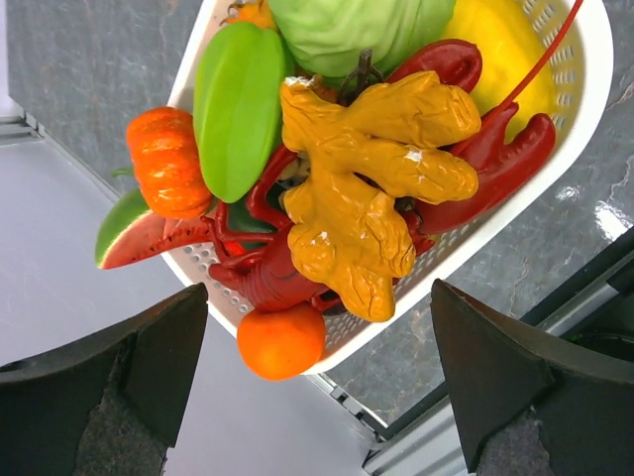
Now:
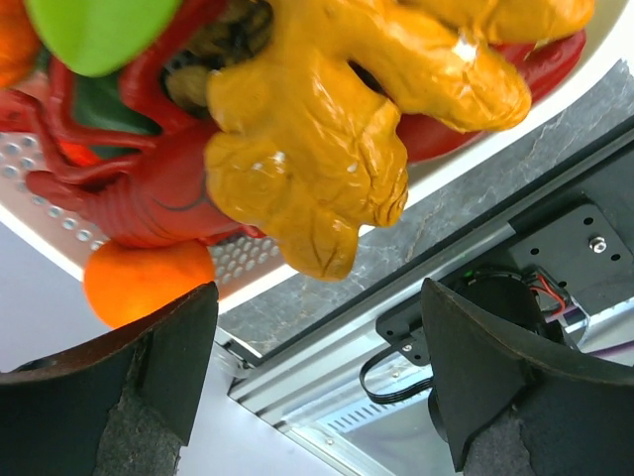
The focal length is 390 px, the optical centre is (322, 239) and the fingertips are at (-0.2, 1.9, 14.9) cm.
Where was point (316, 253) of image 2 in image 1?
[360, 298]
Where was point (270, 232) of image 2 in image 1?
[332, 286]
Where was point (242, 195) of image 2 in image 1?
[309, 262]
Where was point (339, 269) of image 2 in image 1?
[379, 310]
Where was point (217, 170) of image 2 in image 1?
[293, 247]
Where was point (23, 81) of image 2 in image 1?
[207, 211]
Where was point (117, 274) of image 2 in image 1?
[254, 329]
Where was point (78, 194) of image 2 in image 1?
[236, 277]
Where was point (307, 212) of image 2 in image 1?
[348, 269]
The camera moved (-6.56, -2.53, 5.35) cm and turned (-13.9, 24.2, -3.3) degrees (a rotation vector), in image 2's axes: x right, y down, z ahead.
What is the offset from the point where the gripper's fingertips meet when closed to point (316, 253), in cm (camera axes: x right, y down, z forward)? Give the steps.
In image 1: (360, 298)
Lens distortion: small
Corrected for the turn = (360, 298) rotated by (13.9, -24.2, 3.3) degrees = (189, 199)
Shift in x = 189 − 316 = -127 px
Pixels from centre = 189 − 322 = -133 px
Depth = (focal length × move right − pixels from centre × move ahead) ÷ shift = (390 × (-6.56) − (-133) × 5.35) ÷ (-127) = (-2558.4 − (-711.55)) ÷ (-127) = -1846.85 ÷ (-127) = 14.5 cm
Right of the camera = (x − centre x) × depth ÷ focal length = (316 − 322) × 14.5 ÷ 390 = -0.2 cm
Down from the camera = (y − centre y) × depth ÷ focal length = (253 − 239) × 14.5 ÷ 390 = 0.5 cm
Offset = (right, down, depth) − fingertips = (-0.2, 0.5, 14.5) − (-0.2, 1.9, 14.9) = (0.0, -1.4, -0.4) cm
Would the fingertips close on that exact spot? maybe
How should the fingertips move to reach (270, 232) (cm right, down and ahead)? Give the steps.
In image 1: (332, 286)
Lens distortion: small
Corrected for the turn = (332, 286) rotated by (13.9, -24.2, 3.3) degrees = (158, 185)
Shift in x = 158 − 270 = -112 px
Pixels from centre = 158 − 322 = -164 px
Depth = (focal length × move right − pixels from centre × move ahead) ÷ shift = (390 × (-6.56) − (-164) × 5.35) ÷ (-112) = (-2558.4 − (-877.4)) ÷ (-112) = -1681 ÷ (-112) = 15.0 cm
Right of the camera = (x − centre x) × depth ÷ focal length = (270 − 322) × 15.0 ÷ 390 = -2.0 cm
Down from the camera = (y − centre y) × depth ÷ focal length = (232 − 239) × 15.0 ÷ 390 = -0.3 cm
Offset = (right, down, depth) − fingertips = (-2.0, -0.3, 15.0) − (-0.2, 1.9, 14.9) = (-1.8, -2.2, 0.1) cm
Would the fingertips close on that exact spot? no
